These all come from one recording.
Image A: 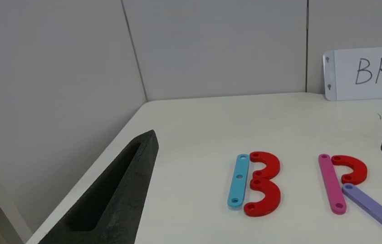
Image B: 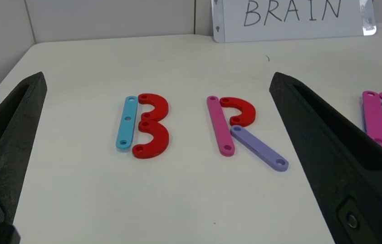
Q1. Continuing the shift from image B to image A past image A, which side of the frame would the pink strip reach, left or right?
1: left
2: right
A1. 2

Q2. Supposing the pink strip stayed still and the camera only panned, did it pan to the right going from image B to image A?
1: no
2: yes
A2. 1

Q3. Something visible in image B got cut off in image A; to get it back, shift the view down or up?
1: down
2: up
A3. 1

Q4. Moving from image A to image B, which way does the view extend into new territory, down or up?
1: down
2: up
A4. 1

